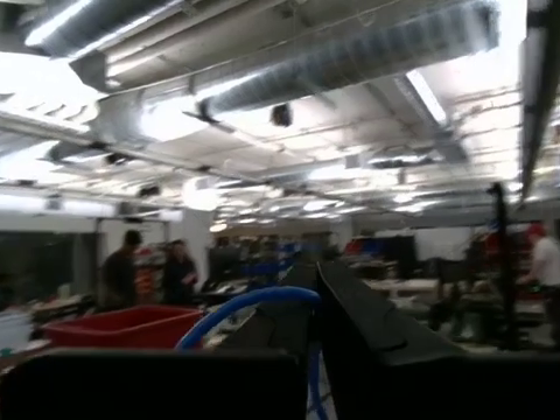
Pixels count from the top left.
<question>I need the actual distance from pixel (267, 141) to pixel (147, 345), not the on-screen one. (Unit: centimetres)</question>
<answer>around 384.1 cm</answer>
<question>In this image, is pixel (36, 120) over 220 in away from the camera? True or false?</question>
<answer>false</answer>
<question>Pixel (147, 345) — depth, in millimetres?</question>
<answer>around 1535 mm</answer>
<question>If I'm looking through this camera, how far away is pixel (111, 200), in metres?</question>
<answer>around 5.843 m</answer>
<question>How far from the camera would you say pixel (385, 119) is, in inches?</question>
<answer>around 180.3 in</answer>
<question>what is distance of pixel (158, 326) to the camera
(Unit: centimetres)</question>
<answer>around 158.5 cm</answer>
